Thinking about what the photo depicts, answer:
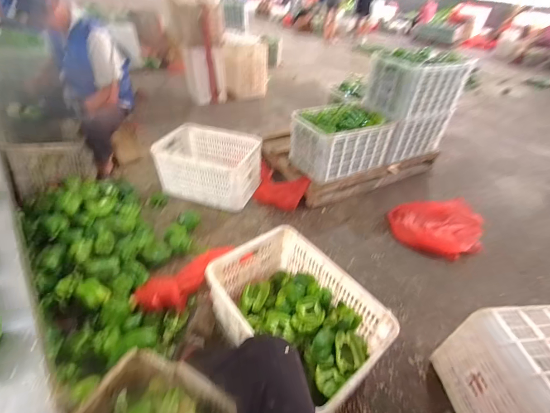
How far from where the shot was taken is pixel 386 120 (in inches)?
56.83

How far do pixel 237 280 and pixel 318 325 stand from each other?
32.9cm

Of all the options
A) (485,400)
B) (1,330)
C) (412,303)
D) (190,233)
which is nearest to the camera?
(1,330)

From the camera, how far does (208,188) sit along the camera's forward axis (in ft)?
4.67

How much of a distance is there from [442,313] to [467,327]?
298 millimetres

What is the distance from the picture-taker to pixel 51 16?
4.364 feet

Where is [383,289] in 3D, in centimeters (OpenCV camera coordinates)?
(45.8, 35.2, 111.2)

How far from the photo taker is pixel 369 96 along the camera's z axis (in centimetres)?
158.4

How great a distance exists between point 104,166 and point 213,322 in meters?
1.07

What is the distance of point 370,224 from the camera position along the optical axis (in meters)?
1.51

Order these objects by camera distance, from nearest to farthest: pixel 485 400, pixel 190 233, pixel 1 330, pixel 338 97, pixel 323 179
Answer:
pixel 1 330
pixel 485 400
pixel 190 233
pixel 323 179
pixel 338 97

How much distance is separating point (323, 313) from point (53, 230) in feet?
3.55

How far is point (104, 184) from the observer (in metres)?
1.39

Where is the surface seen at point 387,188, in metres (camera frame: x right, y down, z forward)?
(0.718, -0.111, 1.682)

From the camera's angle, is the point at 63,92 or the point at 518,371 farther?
the point at 63,92

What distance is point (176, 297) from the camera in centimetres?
96.8

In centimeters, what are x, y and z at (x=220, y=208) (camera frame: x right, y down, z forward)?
(-28.8, 1.1, 145.0)

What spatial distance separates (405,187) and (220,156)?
1.22 meters

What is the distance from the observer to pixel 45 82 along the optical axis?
1.42 m

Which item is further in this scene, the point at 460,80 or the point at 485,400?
the point at 460,80

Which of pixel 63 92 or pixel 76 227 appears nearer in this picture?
pixel 76 227

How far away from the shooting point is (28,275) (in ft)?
2.27

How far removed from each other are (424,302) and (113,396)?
1063mm
